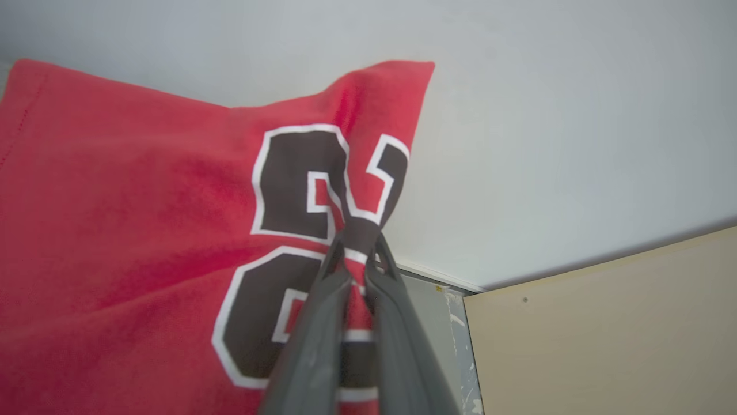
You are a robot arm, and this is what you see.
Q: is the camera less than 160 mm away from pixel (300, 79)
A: No.
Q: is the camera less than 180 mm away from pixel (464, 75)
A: No.
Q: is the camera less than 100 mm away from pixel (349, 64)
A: No.
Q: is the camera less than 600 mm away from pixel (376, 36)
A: Yes.
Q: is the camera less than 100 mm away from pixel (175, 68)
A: No.
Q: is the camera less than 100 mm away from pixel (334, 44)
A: No.
